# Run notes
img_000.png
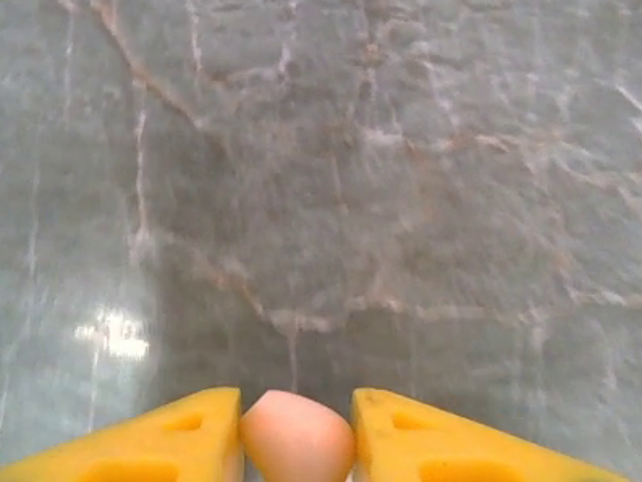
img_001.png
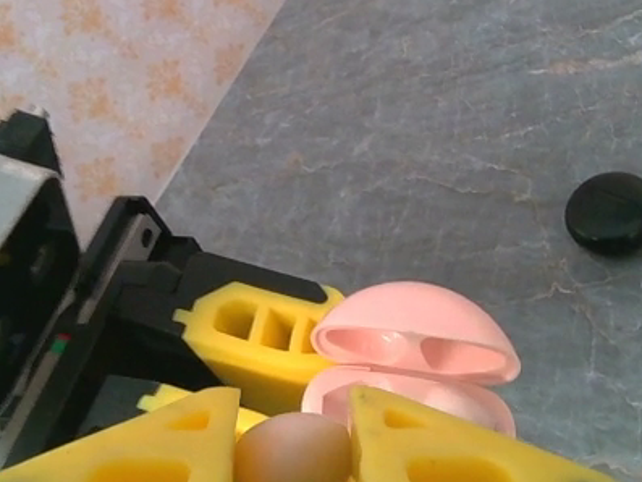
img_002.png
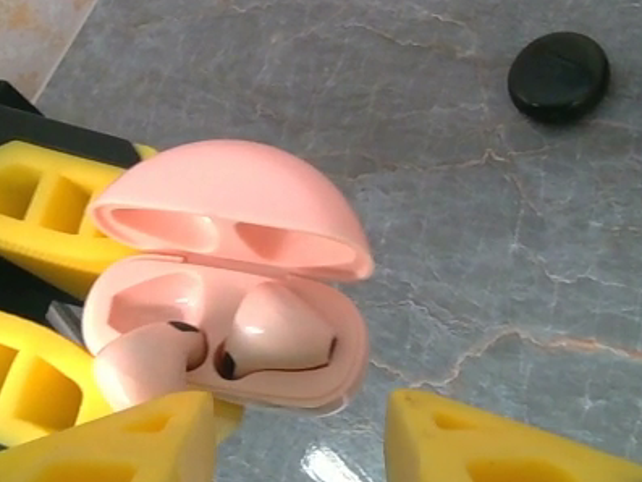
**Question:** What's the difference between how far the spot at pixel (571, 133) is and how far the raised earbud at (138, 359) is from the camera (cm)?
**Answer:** 22.5 cm

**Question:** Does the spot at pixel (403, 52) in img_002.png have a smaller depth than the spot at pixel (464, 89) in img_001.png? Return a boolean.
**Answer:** true

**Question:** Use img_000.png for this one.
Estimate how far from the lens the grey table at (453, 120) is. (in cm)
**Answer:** 9.2 cm

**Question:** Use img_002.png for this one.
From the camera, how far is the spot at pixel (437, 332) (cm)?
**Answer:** 33.2 cm

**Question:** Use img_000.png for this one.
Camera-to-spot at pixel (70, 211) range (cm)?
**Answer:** 9.5 cm

